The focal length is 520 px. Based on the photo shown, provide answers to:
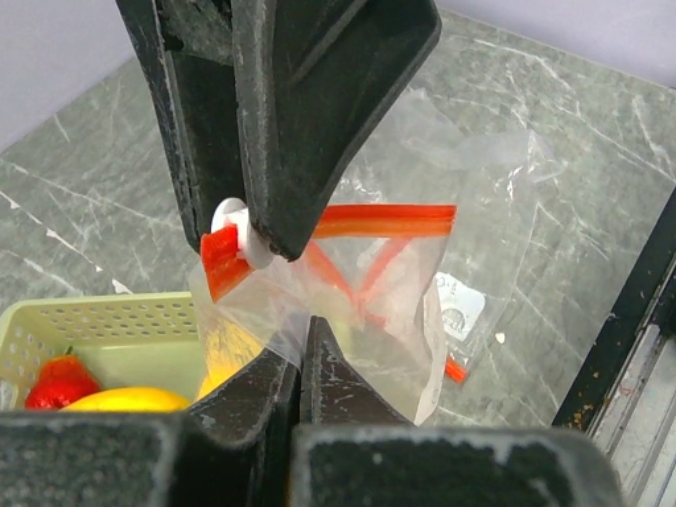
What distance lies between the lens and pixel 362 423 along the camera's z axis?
0.261 ft

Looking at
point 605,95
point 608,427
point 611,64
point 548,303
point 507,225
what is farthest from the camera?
point 611,64

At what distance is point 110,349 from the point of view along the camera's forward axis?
49.2 centimetres

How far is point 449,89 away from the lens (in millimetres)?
676

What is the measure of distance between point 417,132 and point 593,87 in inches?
9.70

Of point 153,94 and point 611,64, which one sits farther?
point 611,64

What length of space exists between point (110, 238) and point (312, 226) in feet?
1.706

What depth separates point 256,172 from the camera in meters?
0.104

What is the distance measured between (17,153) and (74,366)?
34.8cm

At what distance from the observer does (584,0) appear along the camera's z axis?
2.270ft

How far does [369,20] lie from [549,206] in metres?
0.491

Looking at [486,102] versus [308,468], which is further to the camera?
[486,102]

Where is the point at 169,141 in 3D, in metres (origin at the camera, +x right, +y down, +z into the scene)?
(-0.039, -0.026, 0.120)

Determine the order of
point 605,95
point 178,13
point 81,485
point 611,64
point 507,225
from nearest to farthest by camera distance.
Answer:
point 81,485
point 178,13
point 507,225
point 605,95
point 611,64

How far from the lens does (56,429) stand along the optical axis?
33mm

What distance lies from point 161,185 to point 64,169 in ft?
0.437

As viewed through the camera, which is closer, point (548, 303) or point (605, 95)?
point (548, 303)

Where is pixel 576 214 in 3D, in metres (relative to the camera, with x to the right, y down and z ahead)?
(0.256, -0.042, 0.558)

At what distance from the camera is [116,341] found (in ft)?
1.598

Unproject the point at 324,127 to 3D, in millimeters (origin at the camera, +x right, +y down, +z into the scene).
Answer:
(-3, -27, 113)

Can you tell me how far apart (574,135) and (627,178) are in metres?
0.082

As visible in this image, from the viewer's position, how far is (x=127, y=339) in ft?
1.593

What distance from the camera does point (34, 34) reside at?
0.623m
